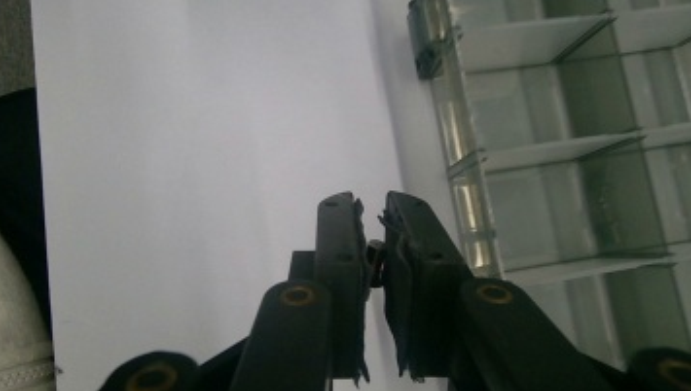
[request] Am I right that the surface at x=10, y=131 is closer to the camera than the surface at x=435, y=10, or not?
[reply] no
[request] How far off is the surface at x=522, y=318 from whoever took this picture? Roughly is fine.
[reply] 7 centimeters
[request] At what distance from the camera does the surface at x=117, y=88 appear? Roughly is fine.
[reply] 19 centimeters
